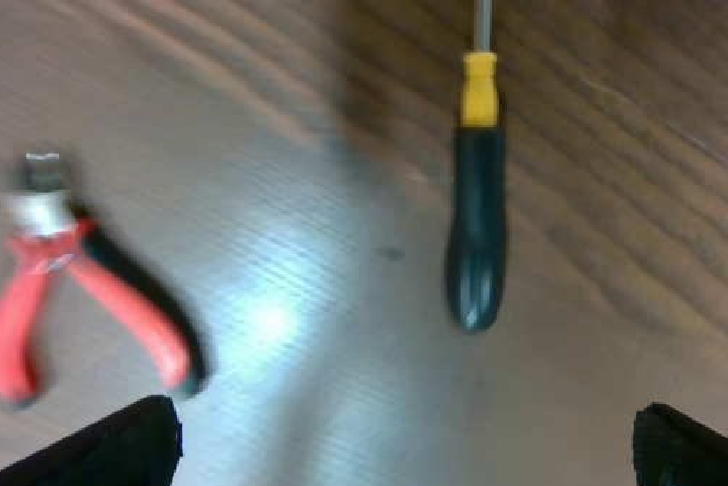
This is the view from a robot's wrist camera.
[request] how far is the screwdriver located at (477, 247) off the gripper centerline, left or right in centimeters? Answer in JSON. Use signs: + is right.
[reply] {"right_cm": 2.6}
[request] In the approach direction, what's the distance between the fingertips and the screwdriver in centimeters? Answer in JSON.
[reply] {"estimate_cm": 8.6}
